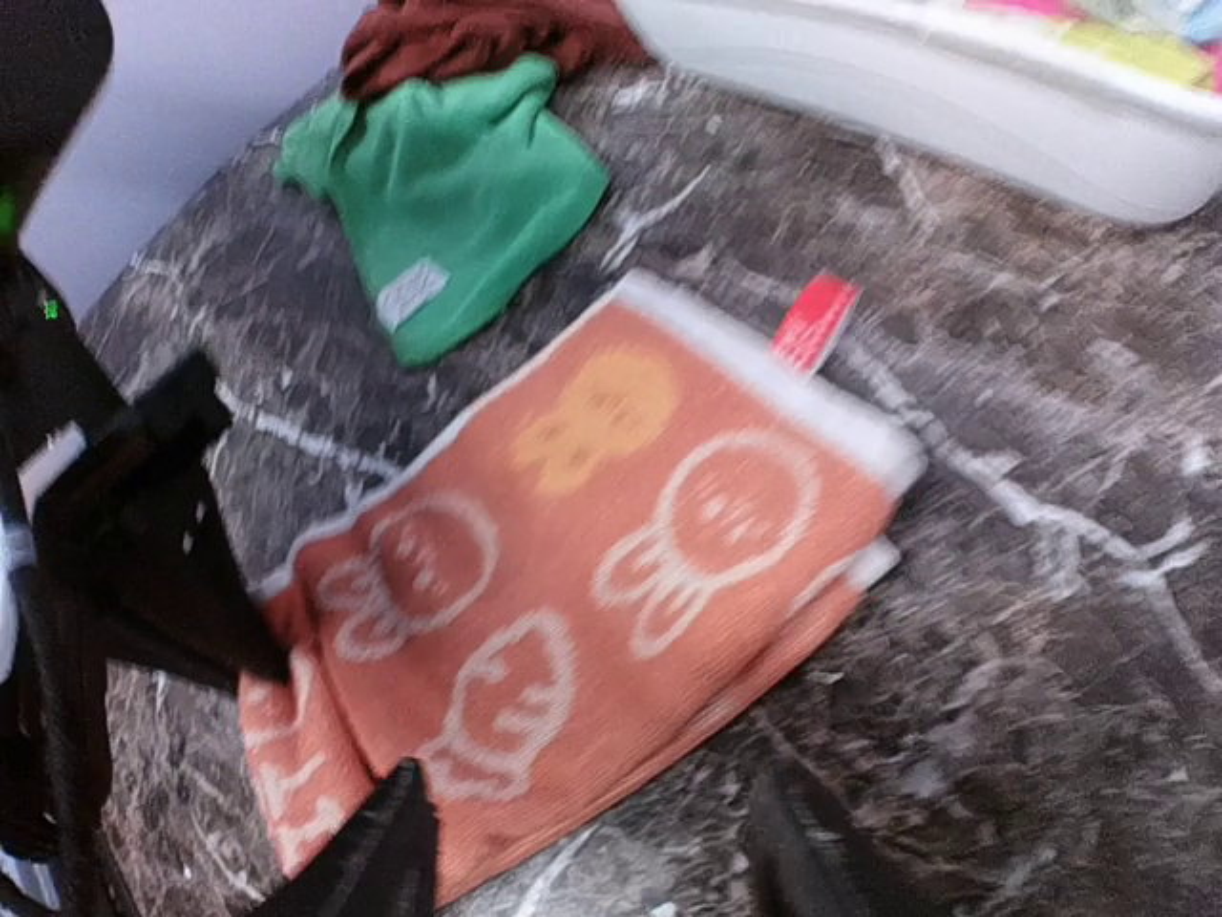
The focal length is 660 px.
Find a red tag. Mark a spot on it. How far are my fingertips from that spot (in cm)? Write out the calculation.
Where the fingertips would meet: at (595, 791), depth ≈ 9.4 cm
Red tag: at (816, 319), depth ≈ 19.1 cm
Forward = object depth - fingertip depth = 19.1 - 9.4 = 9.7 cm
Right of the fingertips ≈ 6.8 cm
Down from the fingertips ≈ -9.5 cm
Straight-line distance = sqrt(forward^2 + right^2 + down^2) = sqrt(9.7^2 + 6.8^2 + (-9.5)^2) = 15.2 cm
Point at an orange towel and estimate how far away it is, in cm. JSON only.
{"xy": [642, 530], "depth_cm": 18.4}
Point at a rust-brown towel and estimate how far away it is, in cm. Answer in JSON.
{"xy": [417, 39], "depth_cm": 32.4}
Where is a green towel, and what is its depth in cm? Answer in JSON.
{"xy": [461, 186], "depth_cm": 30.2}
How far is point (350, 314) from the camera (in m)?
0.31
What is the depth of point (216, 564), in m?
0.18
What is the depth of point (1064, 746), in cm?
13.1
